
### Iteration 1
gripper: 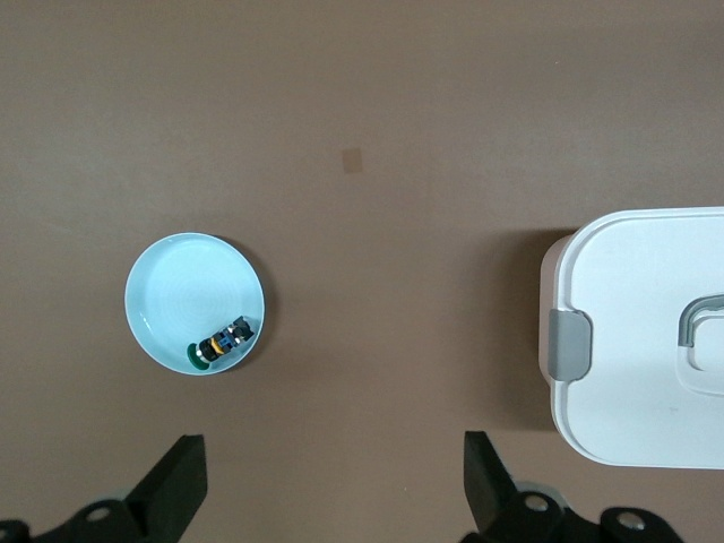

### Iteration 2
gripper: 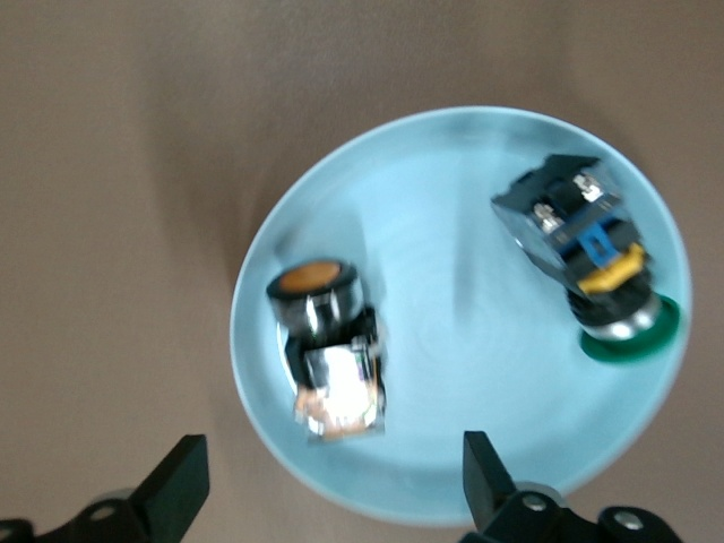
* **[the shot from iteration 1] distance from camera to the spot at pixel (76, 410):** 61.0 centimetres
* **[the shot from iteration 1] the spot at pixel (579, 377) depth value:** 38.9 centimetres
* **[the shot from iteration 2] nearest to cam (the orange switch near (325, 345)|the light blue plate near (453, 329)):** the orange switch
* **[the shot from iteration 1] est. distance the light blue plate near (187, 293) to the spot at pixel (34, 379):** 26.4 centimetres
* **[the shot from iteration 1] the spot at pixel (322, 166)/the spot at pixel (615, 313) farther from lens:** the spot at pixel (322, 166)
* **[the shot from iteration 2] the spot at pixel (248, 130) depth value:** 16.3 centimetres
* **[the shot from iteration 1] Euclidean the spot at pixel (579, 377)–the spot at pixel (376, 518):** 36.0 centimetres
